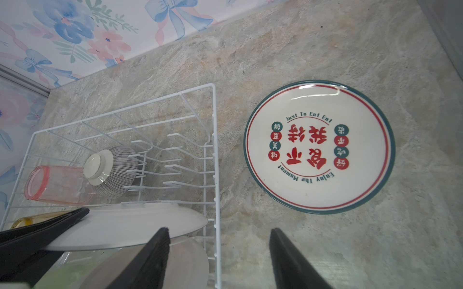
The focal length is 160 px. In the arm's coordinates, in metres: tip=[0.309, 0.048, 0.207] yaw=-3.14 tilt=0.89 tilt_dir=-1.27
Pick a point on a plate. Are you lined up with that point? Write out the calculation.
Plate: pixel (320, 146)
Where the gripper would land if lowered vertically: (257, 220)
Error right in the picture ≈ 0.108 m
Error up in the picture ≈ 0.101 m
Picture right, in the arm's axes = (cos(yaw), sin(yaw)) = (cos(-3.14), sin(-3.14)) = (-1.000, -0.002)
Picture up, in the arm's axes = (-sin(yaw), cos(yaw)) = (0.002, -1.000)
Move = error right × picture right + error up × picture up = 0.108 × (-1.000, -0.002) + 0.101 × (0.002, -1.000) = (-0.108, -0.101) m
Goal = tip + move = (0.309, 0.048) + (-0.108, -0.101) = (0.201, -0.053) m
Distance to move = √((-0.108)² + (-0.101)²) = 0.148 m
Lined up (within 0.02 m)? 0.148 ≥ 0.02, so no
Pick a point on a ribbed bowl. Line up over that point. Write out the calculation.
Ribbed bowl: pixel (111, 190)
Where the gripper would land if lowered vertically: (257, 220)
Error right in the picture ≈ -0.274 m
Error up in the picture ≈ 0.050 m
Picture right, in the arm's axes = (cos(yaw), sin(yaw)) = (cos(-3.14), sin(-3.14)) = (-1.000, -0.002)
Picture up, in the arm's axes = (-sin(yaw), cos(yaw)) = (0.002, -1.000)
Move = error right × picture right + error up × picture up = -0.274 × (-1.000, -0.002) + 0.050 × (0.002, -1.000) = (0.274, -0.049) m
Goal = tip + move = (0.309, 0.048) + (0.274, -0.049) = (0.583, -0.001) m
Distance to move = √(0.274² + (-0.049)²) = 0.278 m
Already lined up (within 0.02 m)? 0.278 ≥ 0.02, so no
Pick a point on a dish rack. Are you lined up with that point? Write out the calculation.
Dish rack: pixel (176, 149)
Where the gripper would land if lowered vertically: (257, 220)
Error right in the picture ≈ -0.169 m
Error up in the picture ≈ 0.134 m
Picture right, in the arm's axes = (cos(yaw), sin(yaw)) = (cos(-3.14), sin(-3.14)) = (-1.000, -0.002)
Picture up, in the arm's axes = (-sin(yaw), cos(yaw)) = (0.002, -1.000)
Move = error right × picture right + error up × picture up = -0.169 × (-1.000, -0.002) + 0.134 × (0.002, -1.000) = (0.169, -0.134) m
Goal = tip + move = (0.309, 0.048) + (0.169, -0.134) = (0.478, -0.086) m
Distance to move = √(0.169² + (-0.134)²) = 0.216 m
Lined up (within 0.02 m)? 0.216 ≥ 0.02, so no
